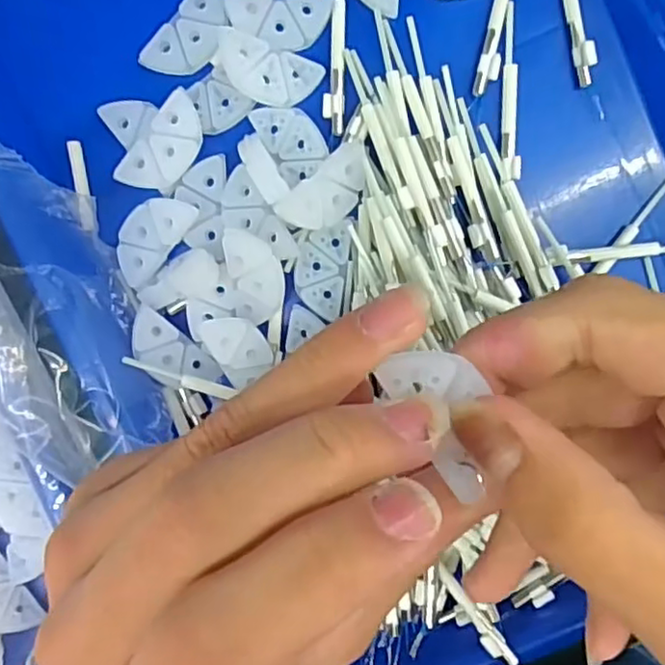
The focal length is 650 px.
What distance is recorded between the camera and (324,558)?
0.10 meters

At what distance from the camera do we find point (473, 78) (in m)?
0.24

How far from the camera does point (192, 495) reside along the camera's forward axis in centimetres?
11.2

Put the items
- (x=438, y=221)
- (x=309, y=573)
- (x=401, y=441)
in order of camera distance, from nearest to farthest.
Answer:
(x=309, y=573) < (x=401, y=441) < (x=438, y=221)

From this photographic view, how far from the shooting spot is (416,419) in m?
0.13

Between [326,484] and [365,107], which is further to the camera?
[365,107]

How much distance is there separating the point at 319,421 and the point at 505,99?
0.17 meters

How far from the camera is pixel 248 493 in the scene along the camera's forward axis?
0.371 ft

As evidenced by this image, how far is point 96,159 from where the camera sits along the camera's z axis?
0.830 ft

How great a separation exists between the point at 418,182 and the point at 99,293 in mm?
124

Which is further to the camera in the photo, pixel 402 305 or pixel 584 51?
pixel 584 51

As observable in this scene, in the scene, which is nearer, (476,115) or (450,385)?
(450,385)

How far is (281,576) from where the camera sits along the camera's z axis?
10.1cm

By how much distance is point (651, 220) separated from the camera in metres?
0.25

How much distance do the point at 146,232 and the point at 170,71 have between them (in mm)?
60

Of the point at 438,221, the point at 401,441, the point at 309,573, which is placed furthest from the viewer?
the point at 438,221

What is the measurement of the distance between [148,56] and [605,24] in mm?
169

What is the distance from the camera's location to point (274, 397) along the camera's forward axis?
0.454ft

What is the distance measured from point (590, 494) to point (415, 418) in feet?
0.12

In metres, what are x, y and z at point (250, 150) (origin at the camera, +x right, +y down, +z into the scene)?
(-0.030, -0.066, 0.237)

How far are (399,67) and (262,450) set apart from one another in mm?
175

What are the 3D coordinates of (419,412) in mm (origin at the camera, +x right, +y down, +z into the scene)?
(18, 16, 131)

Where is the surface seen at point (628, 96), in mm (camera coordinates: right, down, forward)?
(111, -88, 242)
